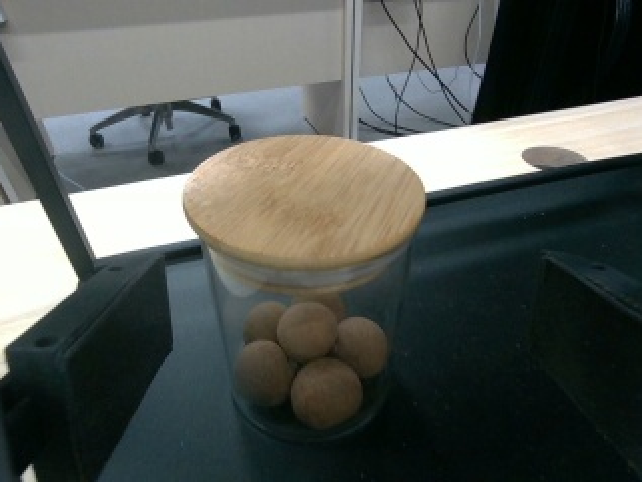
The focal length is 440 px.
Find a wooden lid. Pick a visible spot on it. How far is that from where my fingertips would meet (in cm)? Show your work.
Where the fingertips would meet: pixel (354, 266), depth ~ 11.2 cm
Wooden lid: pixel (301, 201), depth ~ 11.7 cm
Ahead = object depth - fingertip depth = 11.7 - 11.2 = 0.5 cm
Right of the fingertips ~ -1.4 cm
Down from the fingertips ~ -1.7 cm
Total distance = sqrt(ahead**2 + right**2 + down**2) = sqrt(0.5**2 + (-1.4)**2 + (-1.7)**2) = 2.3 cm
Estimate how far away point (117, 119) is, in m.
2.037
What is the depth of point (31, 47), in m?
1.215
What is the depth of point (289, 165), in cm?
13.3
